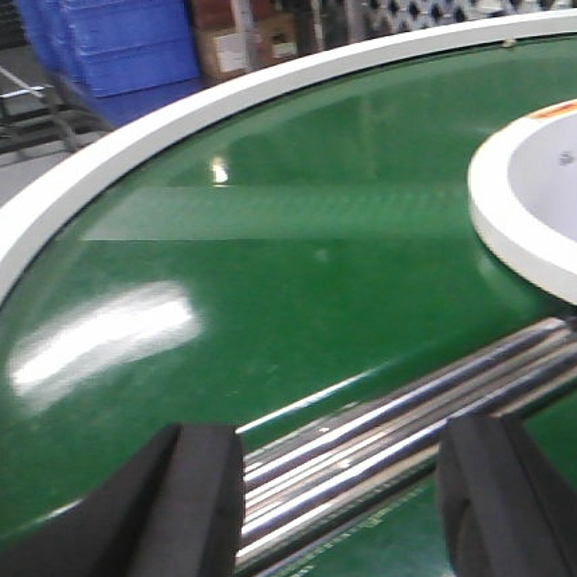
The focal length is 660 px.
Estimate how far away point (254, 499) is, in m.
0.444
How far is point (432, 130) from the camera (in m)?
0.987
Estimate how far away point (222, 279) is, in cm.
68.1
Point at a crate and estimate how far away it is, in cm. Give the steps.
Location: (138, 67)
Endpoints: (83, 75), (195, 60)
Size in the image = √((195 - 83)² + (75 - 60)²) = 113 px
Actual size ≈ 46.3 cm
Depth = focal length · actual size / size in the image = 660 · 46.3 / 113 = 270.4 cm
